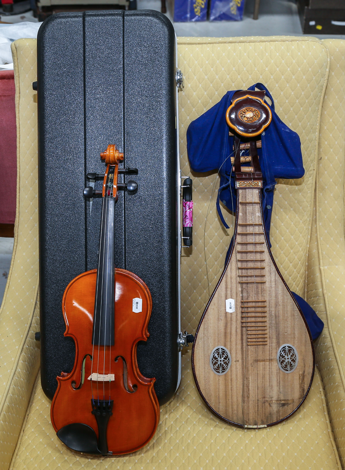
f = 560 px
true width of the pipa sound hole rosette at pixel x=220, y=360: 4.2 cm
true width of the black hard violin case at pixel x=73, y=134: 27.1 cm
the black hard violin case at pixel x=73, y=134 tip-to-tip length: 77.2 cm
the violin bridge at pixel x=101, y=377 maximum length: 4.8 cm
camera range to the violin bridge at pixel x=101, y=377: 99.6 cm
the black hard violin case at pixel x=73, y=134 camera range: 110.8 cm
